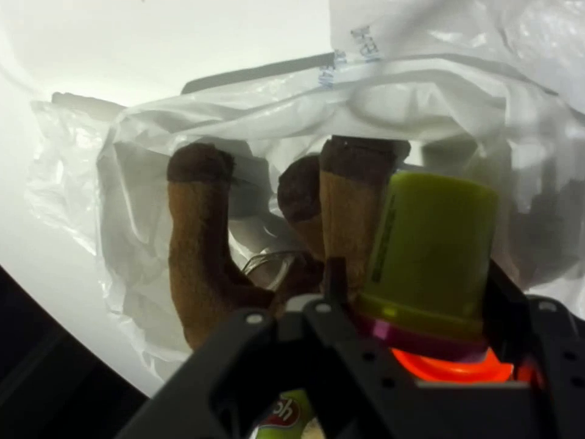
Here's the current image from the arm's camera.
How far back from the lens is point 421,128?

6.9 in.

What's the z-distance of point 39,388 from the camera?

47.5 in.

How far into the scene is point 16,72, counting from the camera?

10.9 in.

